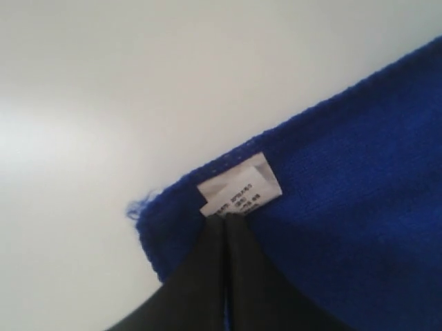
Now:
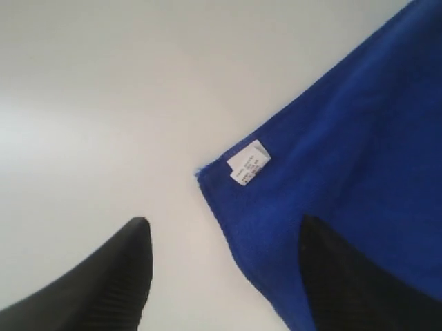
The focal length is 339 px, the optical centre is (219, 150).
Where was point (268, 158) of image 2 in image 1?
[277, 191]
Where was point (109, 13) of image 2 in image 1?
out of view
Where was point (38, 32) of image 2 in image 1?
out of view
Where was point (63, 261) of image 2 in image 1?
out of view
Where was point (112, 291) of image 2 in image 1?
on the gripper
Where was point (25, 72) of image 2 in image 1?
out of view
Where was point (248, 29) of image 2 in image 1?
out of view
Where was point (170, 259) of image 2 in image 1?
out of view
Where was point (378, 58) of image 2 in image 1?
out of view
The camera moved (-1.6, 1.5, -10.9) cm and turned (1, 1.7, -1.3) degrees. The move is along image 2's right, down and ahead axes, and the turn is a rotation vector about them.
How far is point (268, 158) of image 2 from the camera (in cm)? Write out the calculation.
Same point in image 1: (277, 191)
Lens distortion: small
Corrected for the turn = (277, 191) rotated by (-1, -1.7, 1.3) degrees = (266, 198)
Parallax in y = 198 - 158 = 40 px
Pixels from centre = 198 - 150 = 48 px
Depth = (focal length · move down - pixels from centre · move ahead) / parallax = (339 · 1.5 - 48 · (-10.9)) / 40 = (508.5 - (-523.2)) / 40 = 1031.7 / 40 = 25.8 cm
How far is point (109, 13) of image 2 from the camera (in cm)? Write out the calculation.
Same point in image 1: out of view, so can't triangulate
Estimated depth ≈ 32.7 cm
